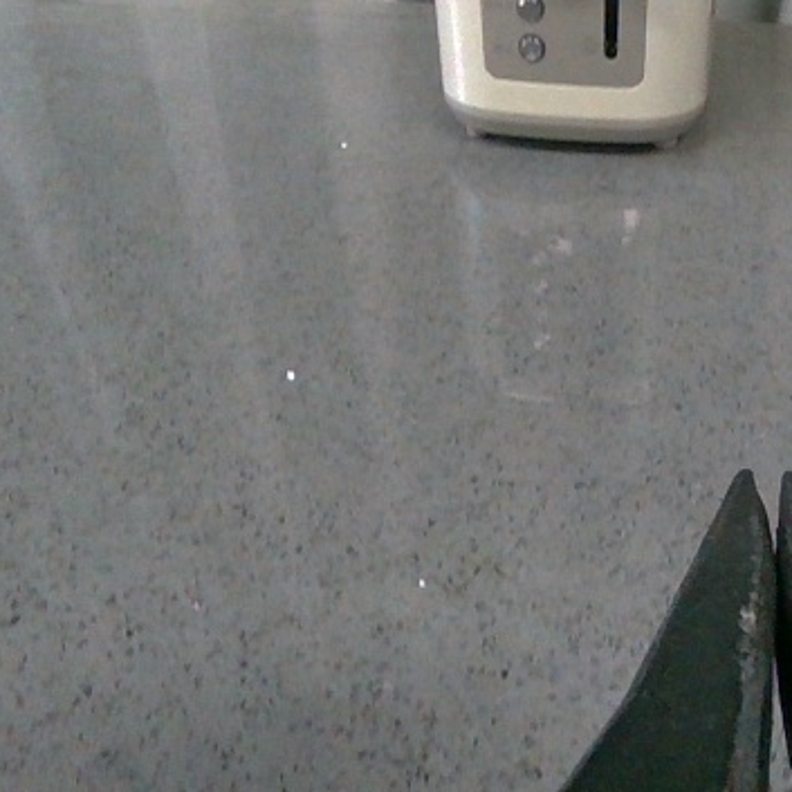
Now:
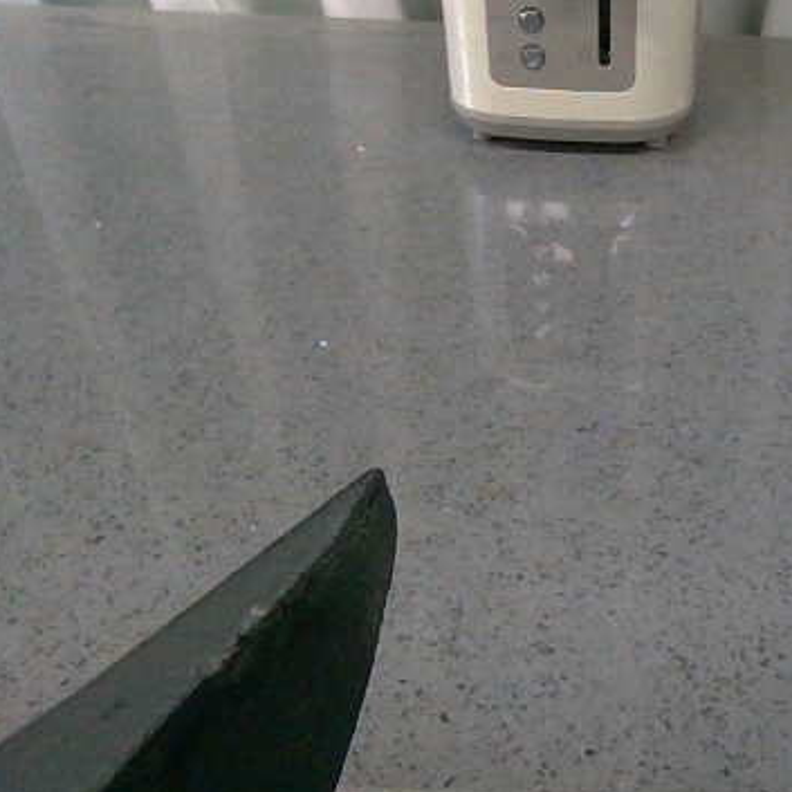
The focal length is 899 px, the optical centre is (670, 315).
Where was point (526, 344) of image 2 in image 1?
[518, 378]
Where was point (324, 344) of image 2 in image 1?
[291, 376]
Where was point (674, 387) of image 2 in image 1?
[684, 433]
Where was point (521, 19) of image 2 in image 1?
[520, 6]
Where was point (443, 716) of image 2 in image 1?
out of view
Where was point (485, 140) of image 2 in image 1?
[480, 137]
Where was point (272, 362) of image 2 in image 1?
[232, 397]
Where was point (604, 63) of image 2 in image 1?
[610, 56]
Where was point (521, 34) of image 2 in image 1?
[520, 23]
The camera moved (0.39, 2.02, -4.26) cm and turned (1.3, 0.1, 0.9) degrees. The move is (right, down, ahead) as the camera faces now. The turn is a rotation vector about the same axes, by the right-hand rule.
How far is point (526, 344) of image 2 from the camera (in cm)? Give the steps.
Same point in image 1: (518, 378)
Lens distortion: small
With the camera's turn undone = (518, 378) rotated by (-1.3, -0.1, -0.9) degrees = (517, 401)
Parallax in y = 401 - 344 = 57 px
Pixels from centre = 401 - 315 = 86 px
Depth = (focal length * move down - pixels from centre * move ahead) / parallax = (899 * 2.02 - 86 * (-4.26)) / 57 = (1815.98 - (-366.36)) / 57 = 2182.34 / 57 = 38.3 cm
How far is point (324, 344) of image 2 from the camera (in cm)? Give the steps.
Same point in image 1: (291, 376)
Lens distortion: small
With the camera's turn undone = (291, 376) rotated by (-1.3, -0.1, -0.9) degrees = (290, 403)
Parallax in y = 403 - 344 = 59 px
Pixels from centre = 403 - 315 = 88 px
Depth = (focal length * move down - pixels from centre * move ahead) / parallax = (899 * 2.02 - 88 * (-4.26)) / 59 = (1815.98 - (-374.88)) / 59 = 2190.86 / 59 = 37.1 cm
